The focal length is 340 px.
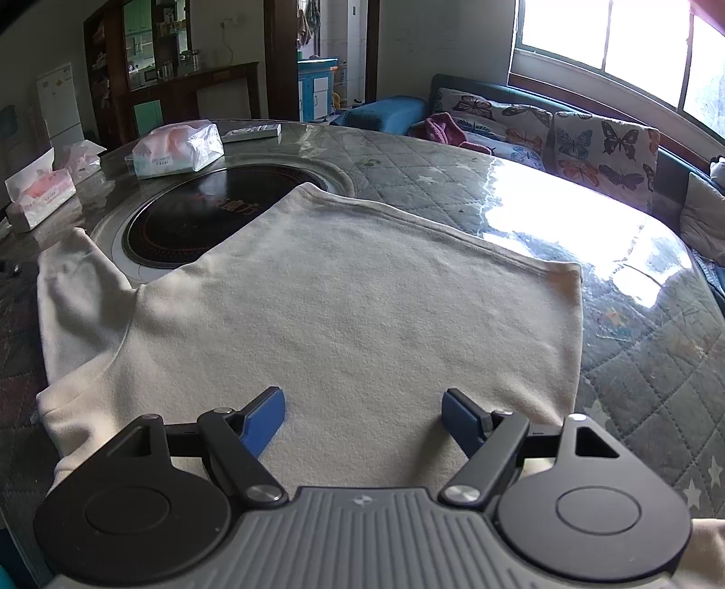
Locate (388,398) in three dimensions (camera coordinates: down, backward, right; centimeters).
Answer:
(4.3, -17.0, 1.3)

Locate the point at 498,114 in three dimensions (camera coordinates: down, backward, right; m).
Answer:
(-0.998, -1.369, 0.678)

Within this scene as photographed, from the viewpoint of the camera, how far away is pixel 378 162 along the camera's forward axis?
420 mm

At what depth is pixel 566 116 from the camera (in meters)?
1.236

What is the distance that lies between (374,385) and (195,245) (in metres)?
0.220

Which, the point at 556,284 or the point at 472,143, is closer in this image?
the point at 556,284

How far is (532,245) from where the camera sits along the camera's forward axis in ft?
0.952

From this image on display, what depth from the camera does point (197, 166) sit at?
1.301 ft

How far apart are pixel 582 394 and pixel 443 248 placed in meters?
0.157

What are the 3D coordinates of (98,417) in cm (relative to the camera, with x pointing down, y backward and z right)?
(6.0, -14.3, -15.3)

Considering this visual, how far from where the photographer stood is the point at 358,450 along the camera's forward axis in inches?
5.86

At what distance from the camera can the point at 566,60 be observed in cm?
154.9

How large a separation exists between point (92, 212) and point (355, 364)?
0.458 metres

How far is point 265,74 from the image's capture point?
6.322 feet

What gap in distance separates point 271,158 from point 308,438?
418 millimetres

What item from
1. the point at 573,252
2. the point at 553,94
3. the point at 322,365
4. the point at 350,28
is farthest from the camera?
the point at 350,28

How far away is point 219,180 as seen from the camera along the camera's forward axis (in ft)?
1.288

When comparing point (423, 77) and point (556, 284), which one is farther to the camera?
point (423, 77)

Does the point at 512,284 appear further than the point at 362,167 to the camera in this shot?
No

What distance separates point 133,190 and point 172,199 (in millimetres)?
110

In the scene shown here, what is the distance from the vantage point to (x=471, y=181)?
39.3 centimetres

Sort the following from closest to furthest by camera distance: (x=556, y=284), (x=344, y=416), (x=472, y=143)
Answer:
(x=344, y=416), (x=556, y=284), (x=472, y=143)

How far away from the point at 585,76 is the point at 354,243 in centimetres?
254.3
